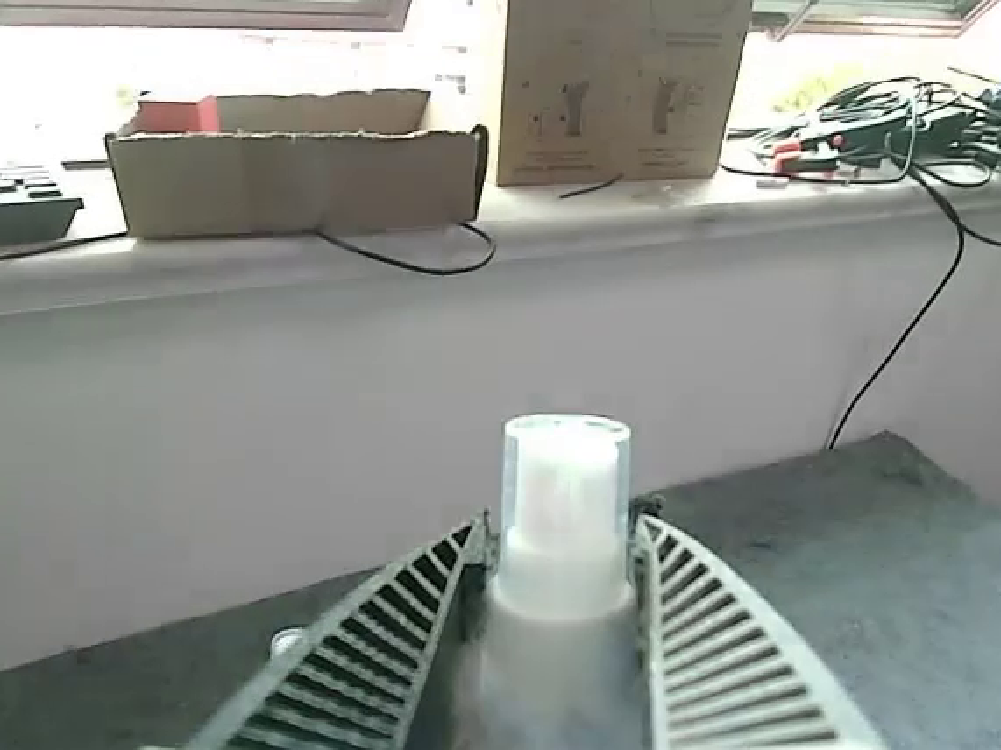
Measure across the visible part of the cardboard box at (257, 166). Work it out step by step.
Real size ~ 17.5 cm
Opposite edges: (114, 173), (485, 156)
Size in the image = sqrt((485 - 114)**2 + (173 - 156)**2) = 371 px
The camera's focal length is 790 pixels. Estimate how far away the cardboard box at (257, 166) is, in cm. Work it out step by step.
Depth = focal length * real size / size in the image = 790 * 17.5 / 371 = 37.3 cm
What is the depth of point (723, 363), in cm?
64.8
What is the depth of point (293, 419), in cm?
49.2
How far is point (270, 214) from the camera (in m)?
0.394
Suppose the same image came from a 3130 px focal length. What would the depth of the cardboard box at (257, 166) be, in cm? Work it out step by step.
Depth = focal length * real size / size in the image = 3130 * 17.5 / 371 = 147.6 cm
